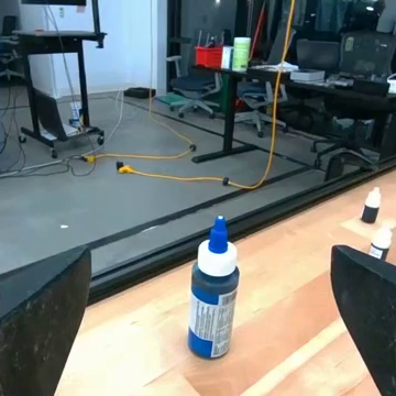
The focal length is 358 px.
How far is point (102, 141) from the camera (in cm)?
321.1
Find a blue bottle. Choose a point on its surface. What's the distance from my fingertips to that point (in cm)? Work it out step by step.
Where the fingertips would meet: pixel (213, 264), depth ≈ 11.0 cm
Blue bottle: pixel (212, 292), depth ≈ 24.8 cm
Ahead = object depth - fingertip depth = 24.8 - 11.0 = 13.8 cm
Right of the fingertips ≈ 1.3 cm
Down from the fingertips ≈ 4.4 cm
Total distance = sqrt(ahead^2 + right^2 + down^2) = sqrt(13.8^2 + 1.3^2 + 4.4^2) = 14.5 cm
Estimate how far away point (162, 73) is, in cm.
479.3
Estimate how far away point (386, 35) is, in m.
2.802
